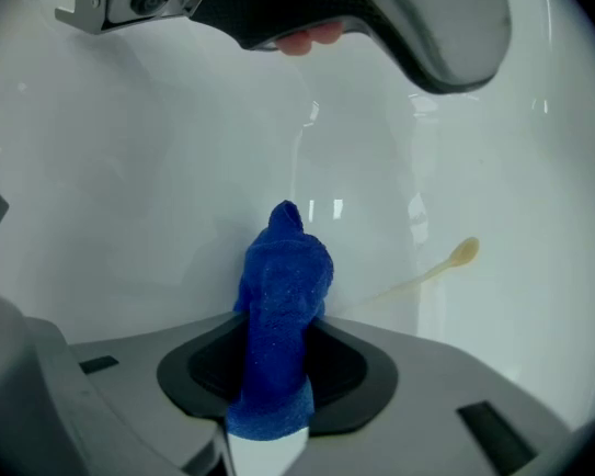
How far off is the surface at (x=274, y=280) from whoever took this picture? Measure in cm.
Approximately 10 cm
From where this photo was taken, how far away is the surface at (x=231, y=339)? Measure in cm.
Approximately 8 cm
How much distance separates the camera from the surface at (x=256, y=366)? Measure in cm.
Approximately 8 cm
